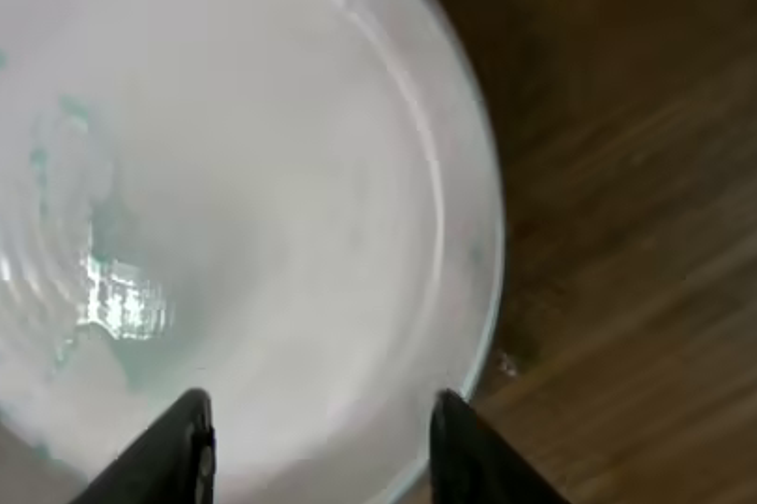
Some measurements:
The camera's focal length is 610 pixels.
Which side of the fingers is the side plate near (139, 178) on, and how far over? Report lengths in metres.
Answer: My estimate is 0.050 metres to the left.
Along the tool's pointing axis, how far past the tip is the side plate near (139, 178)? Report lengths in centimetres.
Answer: Roughly 7.9 centimetres ahead of the tips.
